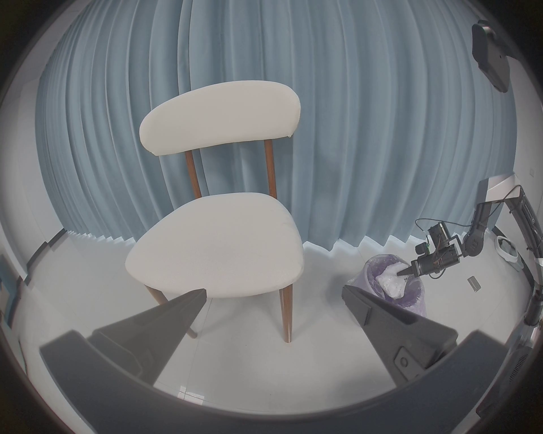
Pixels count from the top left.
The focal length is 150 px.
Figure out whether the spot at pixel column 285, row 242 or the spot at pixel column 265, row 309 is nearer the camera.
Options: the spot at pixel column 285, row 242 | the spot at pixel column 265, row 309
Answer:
the spot at pixel column 285, row 242
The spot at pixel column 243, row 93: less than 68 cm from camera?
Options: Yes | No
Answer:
Yes
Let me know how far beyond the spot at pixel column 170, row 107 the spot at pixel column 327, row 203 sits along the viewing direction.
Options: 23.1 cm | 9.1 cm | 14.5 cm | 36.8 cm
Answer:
36.8 cm
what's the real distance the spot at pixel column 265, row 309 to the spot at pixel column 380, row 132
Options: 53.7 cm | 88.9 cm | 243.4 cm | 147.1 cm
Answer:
88.9 cm
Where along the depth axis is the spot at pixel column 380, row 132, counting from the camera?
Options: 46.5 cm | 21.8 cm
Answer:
46.5 cm
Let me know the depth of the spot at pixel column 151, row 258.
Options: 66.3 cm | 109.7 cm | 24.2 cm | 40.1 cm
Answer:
24.2 cm
